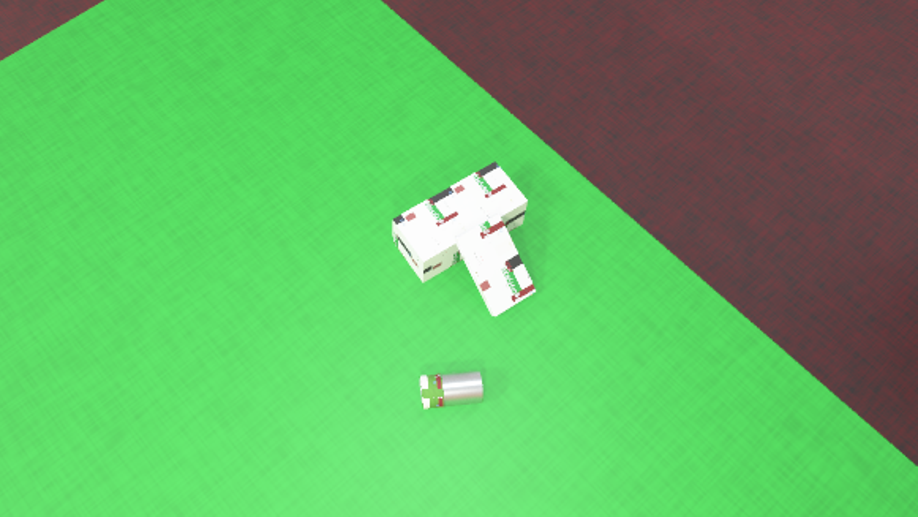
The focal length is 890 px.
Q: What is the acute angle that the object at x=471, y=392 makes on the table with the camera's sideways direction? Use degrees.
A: About 7 degrees.
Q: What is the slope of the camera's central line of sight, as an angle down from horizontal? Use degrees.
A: About 63 degrees.
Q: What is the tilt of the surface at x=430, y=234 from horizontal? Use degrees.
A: About 0 degrees.
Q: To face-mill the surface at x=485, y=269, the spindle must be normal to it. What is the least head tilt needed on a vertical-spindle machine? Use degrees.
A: About 36 degrees.
